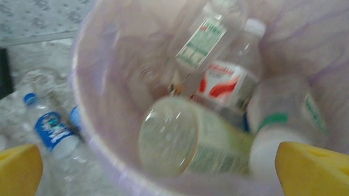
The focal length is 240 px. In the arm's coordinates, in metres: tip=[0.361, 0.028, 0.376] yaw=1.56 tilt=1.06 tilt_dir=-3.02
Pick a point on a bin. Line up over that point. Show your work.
Bin: at (128, 53)
Spot straight below the gripper: (184, 181)
Offset right in the image ≈ -0.064 m
Offset up in the image ≈ 0.150 m
Image right, in the arm's axes = (cos(yaw), sin(yaw)) = (cos(1.56), sin(1.56)) = (0.011, 1.000)
Image up, in the arm's axes = (-sin(yaw), cos(yaw)) = (-1.000, 0.011)
Move = offset right · image right + offset up · image up = -0.064 · (0.011, 1.000) + 0.150 · (-1.000, 0.011) = (-0.151, -0.062) m
Target = tip + move = (0.361, 0.028) + (-0.151, -0.062) = (0.210, -0.034) m
Distance to move = √((-0.151)² + (-0.062)²) = 0.163 m
Lined up before the move (within 0.02 m)? 0.163 ≥ 0.02, so no
